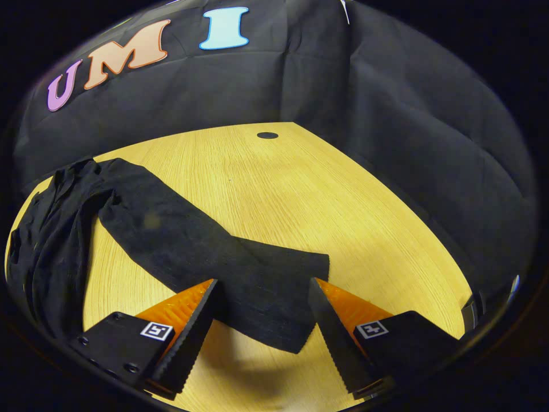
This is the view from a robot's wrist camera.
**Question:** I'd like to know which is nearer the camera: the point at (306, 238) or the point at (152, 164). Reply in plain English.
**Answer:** Depth-wise, of the point at (306, 238) and the point at (152, 164), the nearer is the point at (306, 238).

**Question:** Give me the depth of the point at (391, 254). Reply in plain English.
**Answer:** From where the picture was taken, the point at (391, 254) is about 18.6cm away.

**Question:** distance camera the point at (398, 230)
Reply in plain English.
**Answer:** Looking through the camera, the point at (398, 230) is about 21.9cm away.

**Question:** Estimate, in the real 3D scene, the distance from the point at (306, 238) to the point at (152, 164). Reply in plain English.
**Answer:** As the crow flies, the point at (306, 238) to the point at (152, 164) is 32.8cm.

